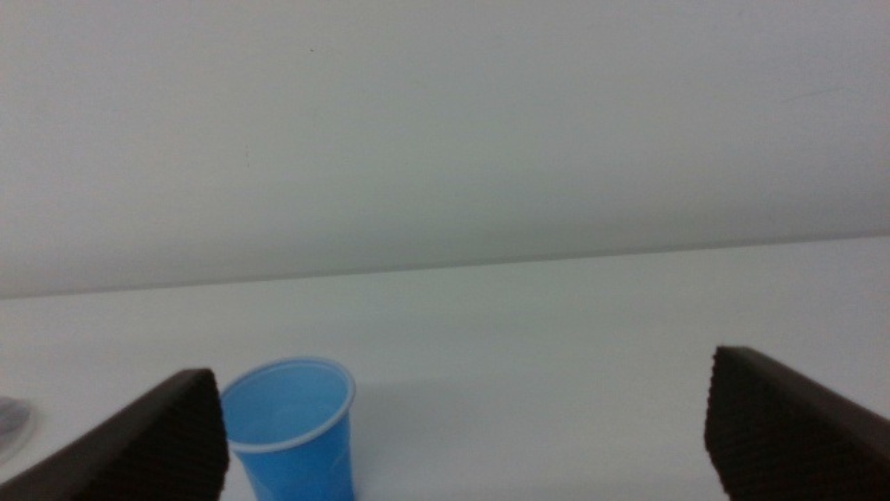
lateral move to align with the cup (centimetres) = 9 to the left
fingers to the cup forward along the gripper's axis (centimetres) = 21
